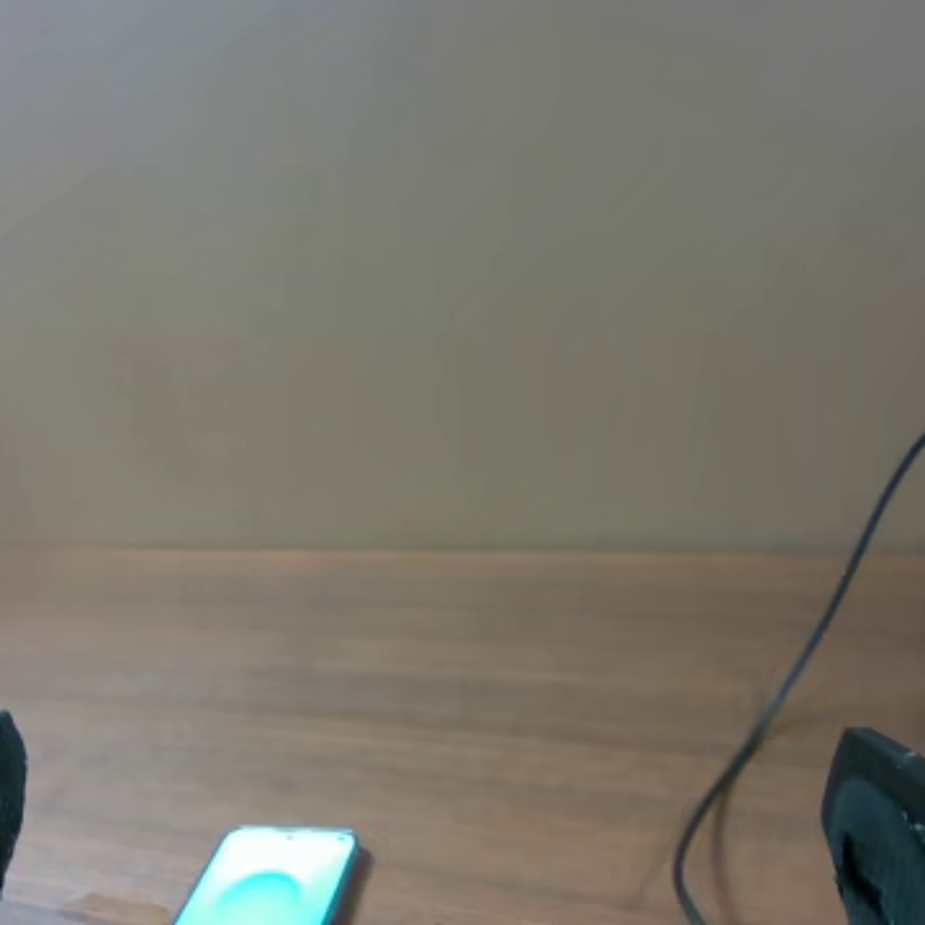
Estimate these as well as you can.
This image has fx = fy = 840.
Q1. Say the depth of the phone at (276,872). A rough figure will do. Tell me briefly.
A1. The phone at (276,872) sits about 368 mm away.

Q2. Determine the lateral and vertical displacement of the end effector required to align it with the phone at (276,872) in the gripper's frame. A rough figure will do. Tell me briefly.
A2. Approximately 68 mm to the left and 248 mm down.

